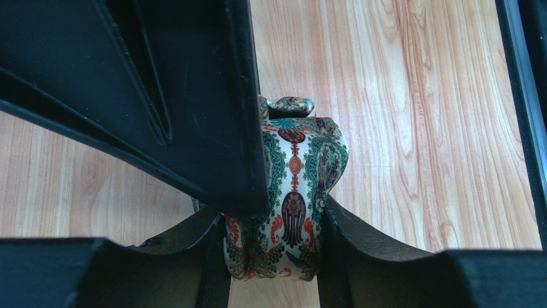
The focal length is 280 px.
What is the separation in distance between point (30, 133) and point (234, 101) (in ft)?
0.546

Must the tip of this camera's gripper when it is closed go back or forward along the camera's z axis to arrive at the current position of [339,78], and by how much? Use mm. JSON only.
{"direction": "forward", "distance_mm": 25}

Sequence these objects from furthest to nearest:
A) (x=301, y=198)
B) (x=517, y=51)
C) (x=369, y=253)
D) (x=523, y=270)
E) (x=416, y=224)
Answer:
(x=517, y=51) → (x=416, y=224) → (x=301, y=198) → (x=369, y=253) → (x=523, y=270)

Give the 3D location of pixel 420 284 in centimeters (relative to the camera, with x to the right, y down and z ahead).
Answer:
(2.4, 2.1, 4.5)

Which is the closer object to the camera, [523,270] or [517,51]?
[523,270]

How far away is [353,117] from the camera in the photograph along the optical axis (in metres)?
0.171

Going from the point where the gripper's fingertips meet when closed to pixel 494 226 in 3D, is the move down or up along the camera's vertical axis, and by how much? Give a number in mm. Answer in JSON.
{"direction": "down", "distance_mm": 23}

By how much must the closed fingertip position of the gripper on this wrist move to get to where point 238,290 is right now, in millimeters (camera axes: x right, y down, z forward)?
(-21, 55, 3)

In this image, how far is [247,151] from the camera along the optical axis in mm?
72

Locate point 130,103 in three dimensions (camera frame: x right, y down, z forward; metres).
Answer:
(-0.034, -0.012, 0.063)

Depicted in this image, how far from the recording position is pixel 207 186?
0.253 ft

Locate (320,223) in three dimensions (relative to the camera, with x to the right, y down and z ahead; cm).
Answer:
(1.7, 2.6, 10.8)

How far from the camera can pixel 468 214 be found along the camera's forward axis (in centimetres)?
16.4

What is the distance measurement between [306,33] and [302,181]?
11.7cm

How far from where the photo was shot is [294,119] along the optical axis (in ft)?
0.400

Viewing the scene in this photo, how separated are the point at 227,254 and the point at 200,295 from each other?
29mm

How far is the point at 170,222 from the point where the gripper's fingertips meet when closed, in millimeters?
63

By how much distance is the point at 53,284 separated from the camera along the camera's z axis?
0.031 m

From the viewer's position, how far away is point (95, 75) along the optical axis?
0.059 m

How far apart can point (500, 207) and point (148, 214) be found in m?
0.208

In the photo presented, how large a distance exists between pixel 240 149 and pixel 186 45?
0.089 feet

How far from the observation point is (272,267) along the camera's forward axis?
4.14 inches

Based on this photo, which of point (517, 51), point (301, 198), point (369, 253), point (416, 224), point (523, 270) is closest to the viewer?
point (523, 270)

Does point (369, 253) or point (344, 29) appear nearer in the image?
point (369, 253)

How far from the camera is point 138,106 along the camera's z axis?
0.209ft

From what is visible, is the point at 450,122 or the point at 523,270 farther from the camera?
the point at 450,122

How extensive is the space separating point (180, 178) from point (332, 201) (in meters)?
0.068
